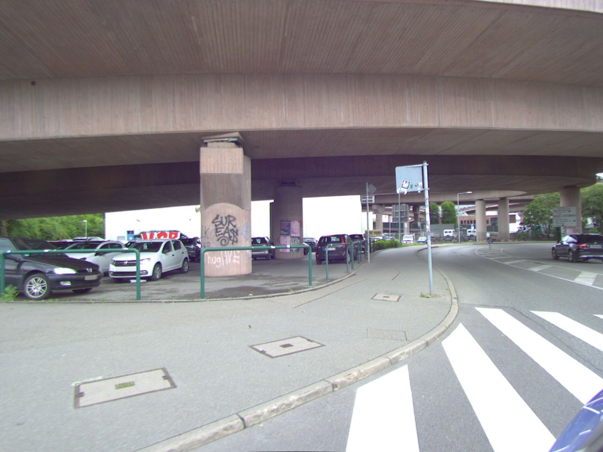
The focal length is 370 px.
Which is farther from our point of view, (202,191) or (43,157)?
(43,157)

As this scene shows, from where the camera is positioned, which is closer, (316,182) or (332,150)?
(332,150)

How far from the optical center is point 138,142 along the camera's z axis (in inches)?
536

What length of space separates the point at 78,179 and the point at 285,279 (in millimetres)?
18706

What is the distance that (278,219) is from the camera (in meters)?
24.7

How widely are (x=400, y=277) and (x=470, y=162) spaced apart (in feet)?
67.3

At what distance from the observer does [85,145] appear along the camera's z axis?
13.5 metres

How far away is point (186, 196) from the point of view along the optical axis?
2841 centimetres

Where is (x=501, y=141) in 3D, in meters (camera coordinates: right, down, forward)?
(9.36, -3.79, 17.64)

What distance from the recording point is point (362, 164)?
25.7 meters

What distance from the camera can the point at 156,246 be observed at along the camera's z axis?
1665cm

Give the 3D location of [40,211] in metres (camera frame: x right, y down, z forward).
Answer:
(-21.85, -1.18, 30.96)

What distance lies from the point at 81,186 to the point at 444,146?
846 inches

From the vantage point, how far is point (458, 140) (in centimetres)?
1683

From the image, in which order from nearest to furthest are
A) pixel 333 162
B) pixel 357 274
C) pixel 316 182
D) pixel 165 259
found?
1. pixel 357 274
2. pixel 165 259
3. pixel 333 162
4. pixel 316 182

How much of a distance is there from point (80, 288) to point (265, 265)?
11.3 m

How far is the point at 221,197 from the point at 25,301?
24.0 ft

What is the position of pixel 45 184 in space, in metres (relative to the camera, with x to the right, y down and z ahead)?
(-16.37, -2.55, 23.59)

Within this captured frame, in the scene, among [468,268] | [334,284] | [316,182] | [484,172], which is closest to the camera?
[334,284]

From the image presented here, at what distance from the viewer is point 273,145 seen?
1525 centimetres

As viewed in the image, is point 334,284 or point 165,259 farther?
point 165,259

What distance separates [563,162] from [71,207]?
42.8m

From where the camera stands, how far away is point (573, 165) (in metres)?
35.2
